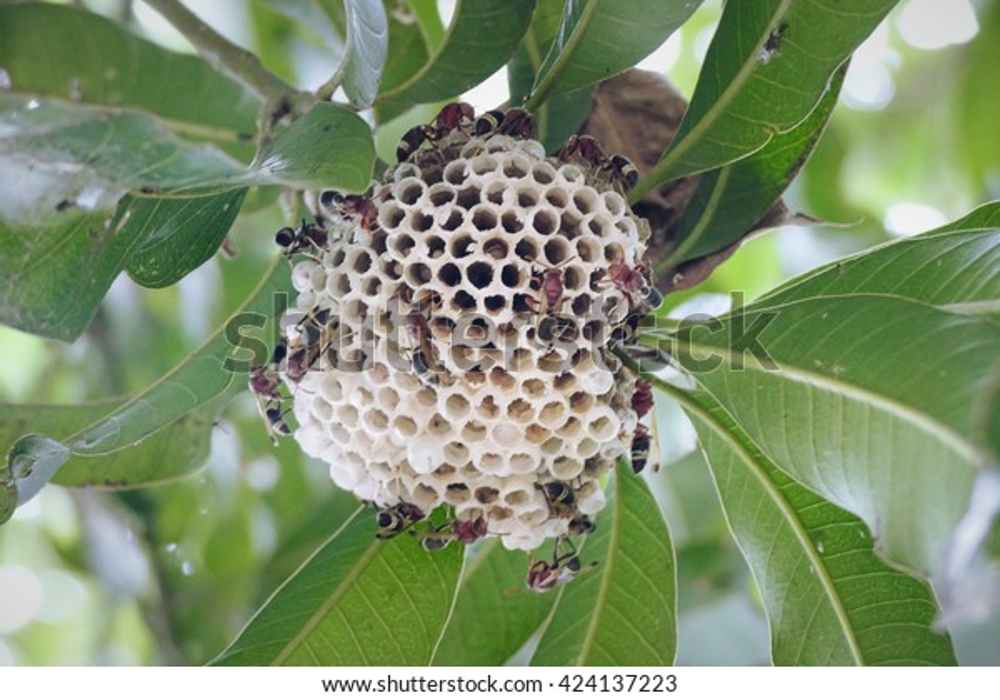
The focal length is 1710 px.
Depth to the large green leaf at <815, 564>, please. I'd estimate 34.9 cm.
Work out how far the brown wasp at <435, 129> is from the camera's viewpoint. Close to 33.8 cm.
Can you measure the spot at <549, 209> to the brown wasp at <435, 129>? Roughly 3.1 cm in a straight line.
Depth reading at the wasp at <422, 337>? 31.8 cm from the camera.
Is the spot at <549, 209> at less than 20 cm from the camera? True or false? false
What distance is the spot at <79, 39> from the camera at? The depth is 35.6 cm.
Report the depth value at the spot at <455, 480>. It's about 33.5 cm away.
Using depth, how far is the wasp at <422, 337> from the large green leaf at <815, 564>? It comes to 9.6 cm.
